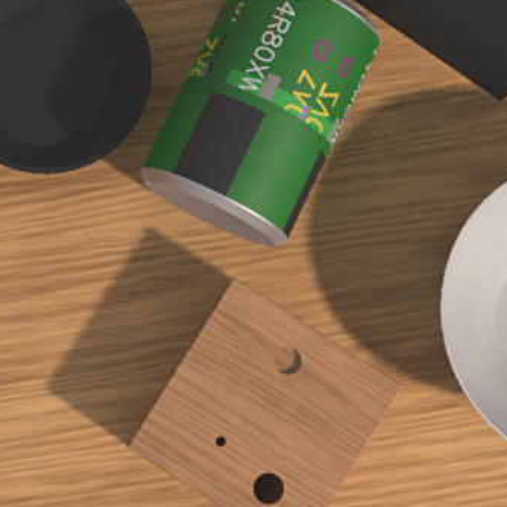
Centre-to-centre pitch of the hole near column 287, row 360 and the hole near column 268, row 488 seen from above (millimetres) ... 57 millimeters
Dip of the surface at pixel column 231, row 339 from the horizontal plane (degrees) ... 0 degrees
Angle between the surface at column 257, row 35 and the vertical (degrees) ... 64 degrees
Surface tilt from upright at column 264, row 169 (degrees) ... 70 degrees
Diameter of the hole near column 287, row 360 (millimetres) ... 12 millimeters
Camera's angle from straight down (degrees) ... 8 degrees
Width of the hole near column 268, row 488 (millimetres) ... 14 millimeters
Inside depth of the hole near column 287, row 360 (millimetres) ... 3 millimeters
